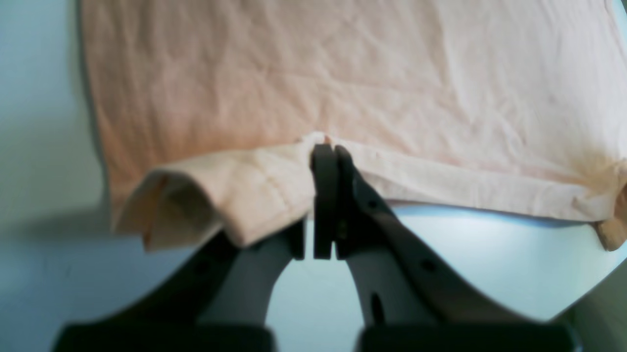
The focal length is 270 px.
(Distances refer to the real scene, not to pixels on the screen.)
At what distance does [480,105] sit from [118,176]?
0.878 feet

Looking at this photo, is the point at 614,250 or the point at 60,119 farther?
the point at 614,250

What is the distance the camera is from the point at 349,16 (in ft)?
0.619

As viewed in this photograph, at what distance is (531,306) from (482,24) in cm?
26.0

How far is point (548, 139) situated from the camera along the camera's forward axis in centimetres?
26.4

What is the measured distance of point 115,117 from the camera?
0.435 feet

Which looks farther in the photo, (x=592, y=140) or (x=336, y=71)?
(x=592, y=140)

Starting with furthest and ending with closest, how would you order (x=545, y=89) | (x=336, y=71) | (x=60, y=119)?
(x=545, y=89) → (x=336, y=71) → (x=60, y=119)

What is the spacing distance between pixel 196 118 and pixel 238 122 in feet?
0.075

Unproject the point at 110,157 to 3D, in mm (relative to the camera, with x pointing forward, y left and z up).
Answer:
(132, 103, 11)

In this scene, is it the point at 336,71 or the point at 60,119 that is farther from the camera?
the point at 336,71

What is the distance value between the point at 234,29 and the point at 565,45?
345mm

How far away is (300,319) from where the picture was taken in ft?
0.533

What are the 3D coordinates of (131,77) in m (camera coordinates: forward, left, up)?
(0.135, 0.095, 0.052)

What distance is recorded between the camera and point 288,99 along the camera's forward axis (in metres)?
0.170

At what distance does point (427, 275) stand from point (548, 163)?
289 millimetres

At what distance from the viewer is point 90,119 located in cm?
12.9

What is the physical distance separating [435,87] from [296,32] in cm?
11.8

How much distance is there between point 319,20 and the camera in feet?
0.593

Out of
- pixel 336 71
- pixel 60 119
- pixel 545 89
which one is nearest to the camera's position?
pixel 60 119

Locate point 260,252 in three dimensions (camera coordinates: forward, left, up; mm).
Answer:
(80, 17, -22)

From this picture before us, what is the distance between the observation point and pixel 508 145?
24.1cm

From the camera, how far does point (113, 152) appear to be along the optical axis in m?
0.132
